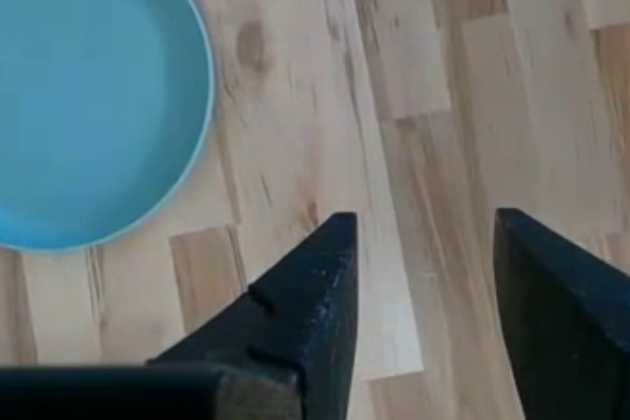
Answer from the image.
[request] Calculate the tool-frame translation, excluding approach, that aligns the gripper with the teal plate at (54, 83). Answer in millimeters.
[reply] left 199 mm; down 46 mm
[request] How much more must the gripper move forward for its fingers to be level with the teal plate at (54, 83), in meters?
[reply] 0.259 m
